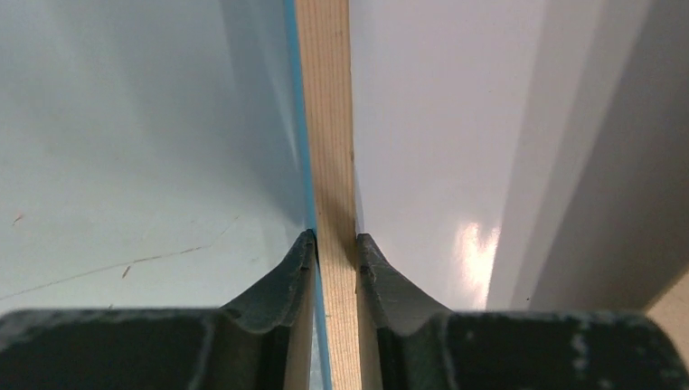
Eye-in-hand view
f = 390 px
Determine whether the wood rail is positioned at a distance of less than 20 centimetres from the camera. Yes.
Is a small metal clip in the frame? No.
